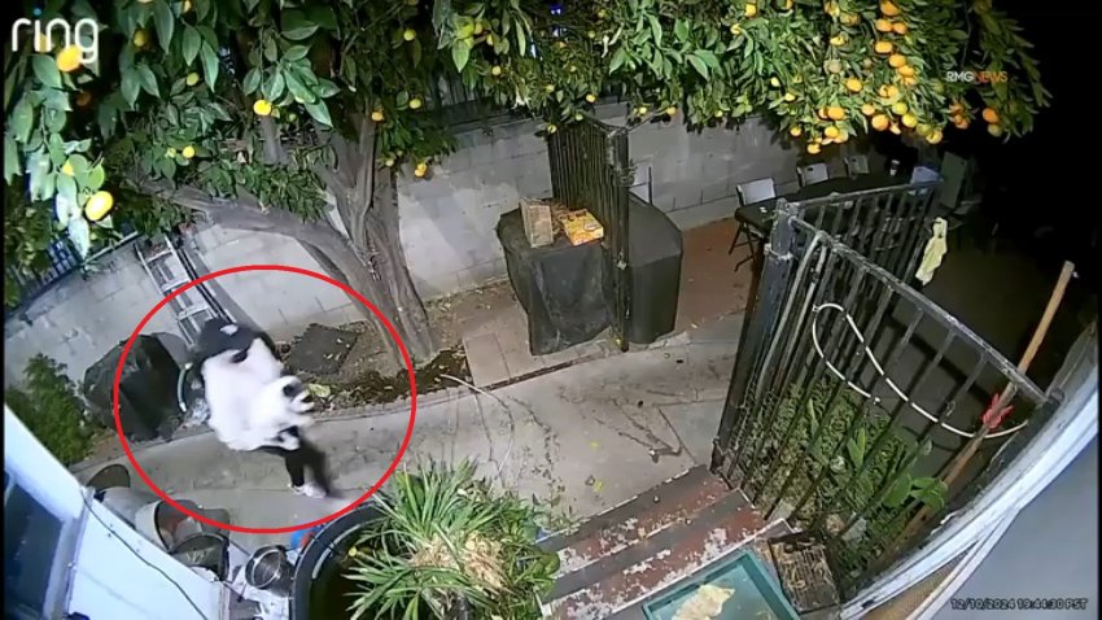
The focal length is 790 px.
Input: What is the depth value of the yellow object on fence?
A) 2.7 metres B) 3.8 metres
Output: B)
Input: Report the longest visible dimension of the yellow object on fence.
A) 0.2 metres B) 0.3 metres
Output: B)
